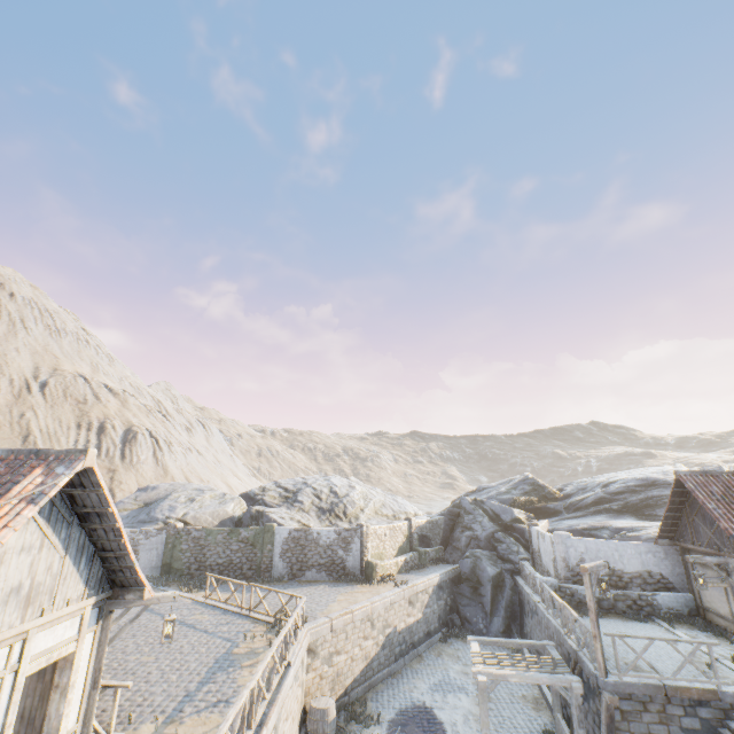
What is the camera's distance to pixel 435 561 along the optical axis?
91.6 ft

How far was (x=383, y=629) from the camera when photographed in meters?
18.3

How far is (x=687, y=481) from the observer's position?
14.6 m

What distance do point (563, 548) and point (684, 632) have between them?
4.89 meters

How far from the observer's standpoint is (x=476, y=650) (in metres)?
13.5

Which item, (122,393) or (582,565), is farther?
(122,393)

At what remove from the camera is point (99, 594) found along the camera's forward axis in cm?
815

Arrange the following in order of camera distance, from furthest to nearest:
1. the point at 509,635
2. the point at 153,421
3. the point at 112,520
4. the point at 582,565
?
the point at 153,421 → the point at 509,635 → the point at 582,565 → the point at 112,520

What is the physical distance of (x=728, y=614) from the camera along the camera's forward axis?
1390 centimetres

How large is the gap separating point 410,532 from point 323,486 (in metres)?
10.5

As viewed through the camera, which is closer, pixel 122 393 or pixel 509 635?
pixel 509 635

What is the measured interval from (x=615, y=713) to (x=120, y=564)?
14088 mm

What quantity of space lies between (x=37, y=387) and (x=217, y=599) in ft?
174

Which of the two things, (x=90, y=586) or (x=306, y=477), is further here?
(x=306, y=477)

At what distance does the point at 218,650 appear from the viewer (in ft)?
42.0

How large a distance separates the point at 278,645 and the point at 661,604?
16.5 meters

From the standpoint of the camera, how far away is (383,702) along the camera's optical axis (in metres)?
15.7

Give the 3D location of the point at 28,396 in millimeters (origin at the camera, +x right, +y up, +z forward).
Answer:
(-45306, -3910, 49062)

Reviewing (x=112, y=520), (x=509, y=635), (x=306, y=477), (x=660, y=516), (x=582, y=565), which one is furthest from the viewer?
(x=306, y=477)

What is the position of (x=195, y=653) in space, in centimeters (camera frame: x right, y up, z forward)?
(-590, -984, 1262)

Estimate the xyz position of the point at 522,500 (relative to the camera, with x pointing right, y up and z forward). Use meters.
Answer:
(13.91, -11.96, 32.84)

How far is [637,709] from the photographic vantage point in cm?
1057

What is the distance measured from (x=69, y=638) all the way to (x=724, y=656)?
1919 cm
